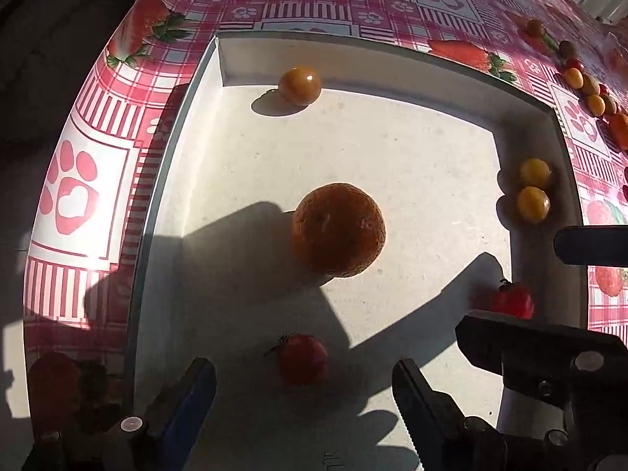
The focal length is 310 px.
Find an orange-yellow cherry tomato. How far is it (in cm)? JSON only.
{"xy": [299, 85], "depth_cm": 13.5}
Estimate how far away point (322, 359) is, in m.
0.12
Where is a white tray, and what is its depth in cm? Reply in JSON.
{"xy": [400, 151], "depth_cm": 15.0}
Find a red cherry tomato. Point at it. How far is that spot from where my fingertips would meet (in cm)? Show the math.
Where the fingertips would meet: pixel (302, 362), depth ≈ 13.1 cm
Red cherry tomato: pixel (303, 358), depth ≈ 11.7 cm
Forward = object depth − fingertip depth = 11.7 − 13.1 = -1.4 cm
Right of the fingertips ≈ 0.0 cm
Down from the fingertips ≈ -0.5 cm
Distance = √(forward² + right² + down²) = √((-1.4)² + 0.0² + (-0.5)²) = 1.5 cm
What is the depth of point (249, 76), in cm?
15.2
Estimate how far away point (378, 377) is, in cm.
13.4
